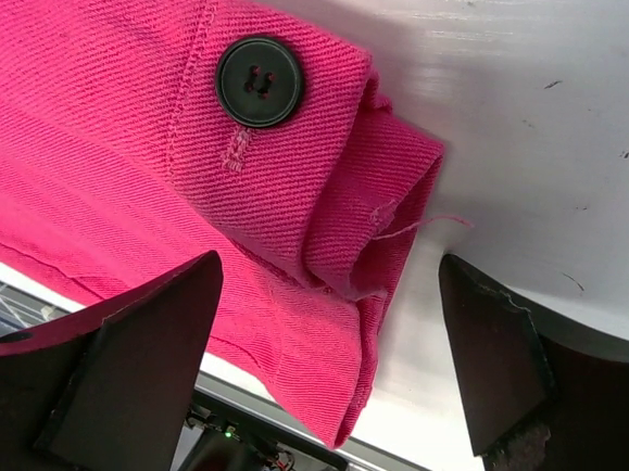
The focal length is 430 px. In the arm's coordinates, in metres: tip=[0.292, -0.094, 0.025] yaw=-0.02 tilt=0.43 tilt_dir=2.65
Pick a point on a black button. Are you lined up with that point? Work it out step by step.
Black button: at (260, 80)
Going straight down, the gripper lands at: (349, 233)
Offset right in the image ≈ -0.008 m
Offset up in the image ≈ 0.071 m
Image right, in the arm's axes = (cos(yaw), sin(yaw)) = (cos(-0.02), sin(-0.02)) = (1.000, -0.020)
Image up, in the arm's axes = (-sin(yaw), cos(yaw)) = (0.020, 1.000)
Move = offset right · image right + offset up · image up = -0.008 · (1.000, -0.020) + 0.071 · (0.020, 1.000) = (-0.007, 0.071) m
Target = tip + move = (0.292, -0.094) + (-0.007, 0.071) = (0.285, -0.023) m
Length of the move = √((-0.007)² + 0.071²) = 0.071 m
Lined up (within 0.02 m)? 0.071 ≥ 0.02, so no
